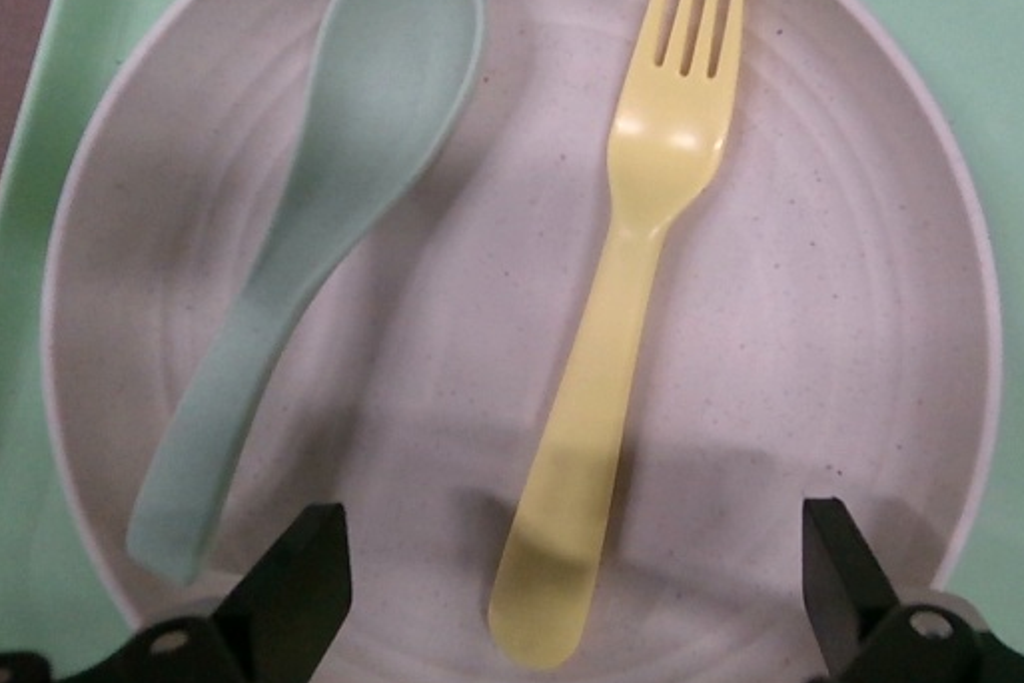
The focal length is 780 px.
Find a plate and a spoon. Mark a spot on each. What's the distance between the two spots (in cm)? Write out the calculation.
Plate: at (819, 354), depth ≈ 17.2 cm
Spoon: at (404, 28), depth ≈ 16.7 cm
Difference across the image ≈ 11.5 cm
Depth difference = 17.2 - 16.7 = 0.5 cm
Total distance = sqrt(difference across the image^2 + depth difference^2) = sqrt(11.5^2 + 0.5^2) = 11.5 cm
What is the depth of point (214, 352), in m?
0.16
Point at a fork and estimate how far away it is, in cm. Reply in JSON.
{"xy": [673, 110], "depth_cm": 16.7}
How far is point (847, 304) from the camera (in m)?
0.17
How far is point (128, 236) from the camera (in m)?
0.17
